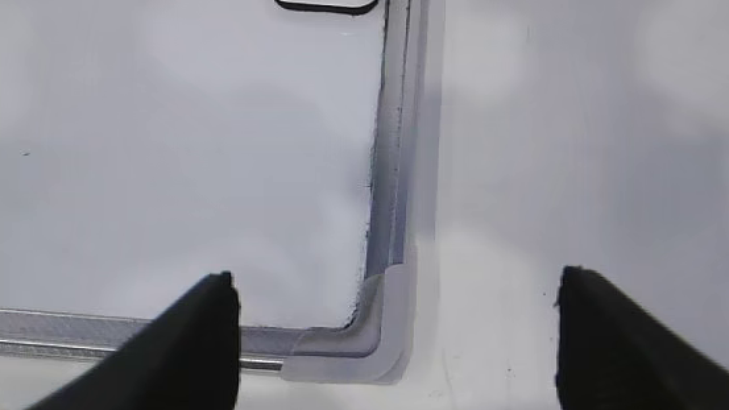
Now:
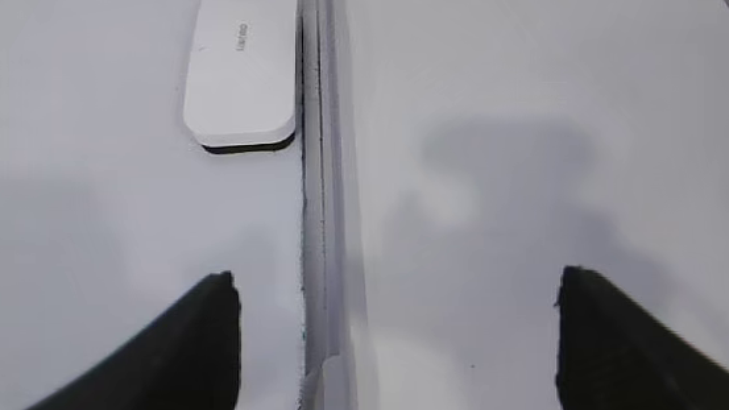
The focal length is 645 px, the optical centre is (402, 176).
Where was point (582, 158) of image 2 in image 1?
[710, 71]
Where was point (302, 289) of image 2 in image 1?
[370, 184]
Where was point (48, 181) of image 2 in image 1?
[105, 16]
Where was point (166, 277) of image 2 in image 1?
[227, 147]
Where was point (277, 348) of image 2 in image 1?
[337, 244]
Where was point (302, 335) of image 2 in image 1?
[365, 234]
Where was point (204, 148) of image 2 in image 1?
[277, 1]
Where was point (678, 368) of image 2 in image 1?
on the gripper
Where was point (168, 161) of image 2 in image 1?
[235, 11]
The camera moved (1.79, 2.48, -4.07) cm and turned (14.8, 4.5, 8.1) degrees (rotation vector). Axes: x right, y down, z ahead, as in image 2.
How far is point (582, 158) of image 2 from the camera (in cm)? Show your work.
In image 1: (710, 71)
Lens distortion: small
Corrected for the turn = (710, 71) rotated by (-14.8, -4.5, -8.1) degrees = (640, 202)
Disparity in x = 640 - 582 = 58 px
Pixels from centre = 640 - 402 = 238 px
Depth = (focal length × move right - pixels from centre × move ahead) / disparity = (645 × 1.79 - 238 × (-4.07)) / 58 = (1154.55 - (-968.66)) / 58 = 2123.21 / 58 = 36.6 cm
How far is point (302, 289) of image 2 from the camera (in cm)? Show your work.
In image 1: (370, 184)
Lens distortion: small
Corrected for the turn = (370, 184) rotated by (-14.8, -4.5, -8.1) degrees = (330, 364)
Disparity in y = 364 - 289 = 75 px
Pixels from centre = 364 - 176 = 188 px
Depth = (focal length × move down - pixels from centre × move ahead) / disparity = (645 × 2.48 - 188 × (-4.07)) / 75 = (1599.6 - (-765.16)) / 75 = 2364.76 / 75 = 31.5 cm
